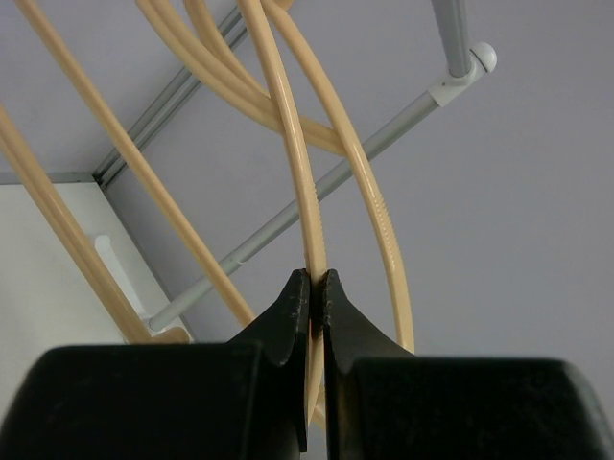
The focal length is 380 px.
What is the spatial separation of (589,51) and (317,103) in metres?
0.359

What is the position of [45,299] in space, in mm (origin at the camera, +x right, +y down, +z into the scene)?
(-377, 97, 524)

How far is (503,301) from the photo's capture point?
1.728ft

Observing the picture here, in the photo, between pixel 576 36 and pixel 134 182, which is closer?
pixel 576 36

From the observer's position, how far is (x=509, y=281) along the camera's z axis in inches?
20.46

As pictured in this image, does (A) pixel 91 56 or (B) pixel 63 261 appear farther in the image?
(B) pixel 63 261

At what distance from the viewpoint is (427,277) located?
56.4 cm

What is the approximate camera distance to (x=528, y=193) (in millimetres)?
497

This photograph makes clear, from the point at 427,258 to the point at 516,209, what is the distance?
138 mm

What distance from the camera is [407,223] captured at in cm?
56.4

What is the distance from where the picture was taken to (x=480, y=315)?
54.2 cm

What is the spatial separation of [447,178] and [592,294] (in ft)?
0.782

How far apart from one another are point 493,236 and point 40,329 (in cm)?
63.1

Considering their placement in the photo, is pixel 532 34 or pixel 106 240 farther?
pixel 106 240

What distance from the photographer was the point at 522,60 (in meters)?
0.482

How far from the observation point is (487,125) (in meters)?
0.506

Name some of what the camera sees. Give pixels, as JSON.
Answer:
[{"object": "beige hanger", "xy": [295, 172]}]

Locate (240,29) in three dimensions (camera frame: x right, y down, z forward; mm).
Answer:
(-116, -327, 603)
